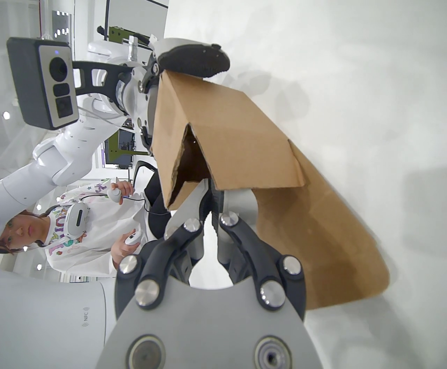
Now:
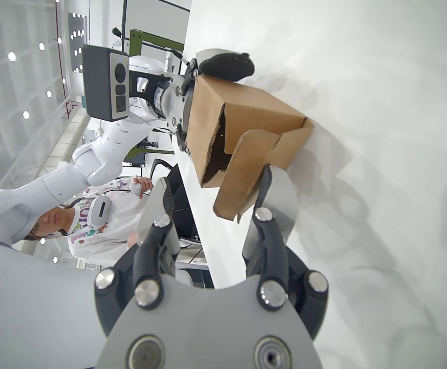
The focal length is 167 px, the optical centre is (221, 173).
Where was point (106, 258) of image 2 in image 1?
[88, 269]
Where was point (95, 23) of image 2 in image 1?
[80, 21]
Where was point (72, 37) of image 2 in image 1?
[56, 35]
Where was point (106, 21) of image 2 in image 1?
[91, 19]
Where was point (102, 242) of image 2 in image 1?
[82, 252]
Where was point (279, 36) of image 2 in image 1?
[261, 26]
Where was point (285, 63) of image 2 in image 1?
[269, 57]
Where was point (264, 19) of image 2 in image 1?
[244, 8]
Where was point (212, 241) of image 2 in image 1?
hidden
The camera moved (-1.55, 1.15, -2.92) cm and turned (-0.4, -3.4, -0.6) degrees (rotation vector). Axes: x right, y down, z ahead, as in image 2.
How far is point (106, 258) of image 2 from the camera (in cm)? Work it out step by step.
In image 1: (88, 269)
Lens distortion: too large to triangulate
Depth by eye ≈ 71.4 cm
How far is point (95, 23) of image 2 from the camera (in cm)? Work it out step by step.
In image 1: (80, 21)
Lens distortion: too large to triangulate
Depth by eye ≈ 364.3 cm
